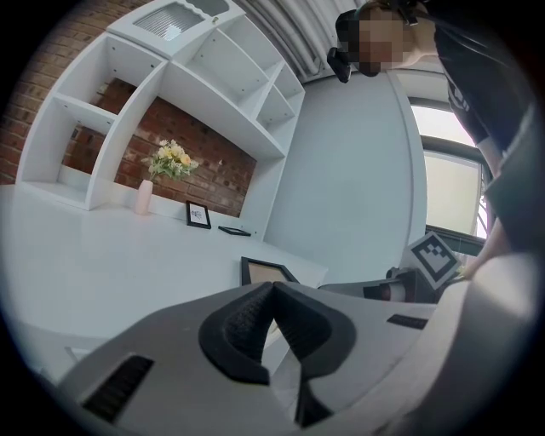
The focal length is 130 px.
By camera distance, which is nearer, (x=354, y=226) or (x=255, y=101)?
(x=255, y=101)

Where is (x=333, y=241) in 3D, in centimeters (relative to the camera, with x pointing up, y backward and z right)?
(-14.8, -74.5, 38.1)

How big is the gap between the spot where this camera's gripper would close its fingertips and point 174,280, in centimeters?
14.9

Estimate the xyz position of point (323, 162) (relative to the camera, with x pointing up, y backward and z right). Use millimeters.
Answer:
(417, -885, 385)

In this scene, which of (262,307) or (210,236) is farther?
(210,236)

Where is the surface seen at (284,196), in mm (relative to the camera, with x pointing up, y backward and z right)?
(174, -1031, 106)

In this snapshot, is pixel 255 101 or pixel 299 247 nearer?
pixel 255 101

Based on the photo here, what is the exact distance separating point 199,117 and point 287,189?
0.77 meters

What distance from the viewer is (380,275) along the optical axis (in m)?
0.55

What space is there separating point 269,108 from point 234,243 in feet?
2.75

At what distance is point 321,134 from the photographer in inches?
36.82

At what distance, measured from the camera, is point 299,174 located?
99.1 cm

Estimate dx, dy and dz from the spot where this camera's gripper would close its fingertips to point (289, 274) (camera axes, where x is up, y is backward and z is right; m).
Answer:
(-0.070, -0.152, 0.031)

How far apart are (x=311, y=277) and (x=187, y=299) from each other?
0.31m

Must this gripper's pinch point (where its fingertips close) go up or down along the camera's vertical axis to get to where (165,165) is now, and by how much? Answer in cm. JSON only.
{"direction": "up", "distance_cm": 24.0}

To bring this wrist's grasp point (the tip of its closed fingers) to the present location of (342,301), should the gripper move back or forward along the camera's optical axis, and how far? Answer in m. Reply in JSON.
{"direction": "back", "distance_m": 0.050}

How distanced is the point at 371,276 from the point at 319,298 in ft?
2.57

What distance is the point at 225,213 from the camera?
827 millimetres

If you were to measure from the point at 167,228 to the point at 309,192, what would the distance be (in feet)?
2.81

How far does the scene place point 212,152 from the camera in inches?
26.21

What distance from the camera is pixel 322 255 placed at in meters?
0.77

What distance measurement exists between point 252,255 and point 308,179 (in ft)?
2.52

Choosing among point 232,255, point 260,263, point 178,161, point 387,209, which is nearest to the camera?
point 260,263

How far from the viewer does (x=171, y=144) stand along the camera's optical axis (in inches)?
15.05

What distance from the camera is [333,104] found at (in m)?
0.91

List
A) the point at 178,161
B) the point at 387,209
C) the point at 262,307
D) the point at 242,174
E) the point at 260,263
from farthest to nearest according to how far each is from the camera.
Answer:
the point at 242,174 → the point at 387,209 → the point at 178,161 → the point at 260,263 → the point at 262,307

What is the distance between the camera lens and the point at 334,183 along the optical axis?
0.81m
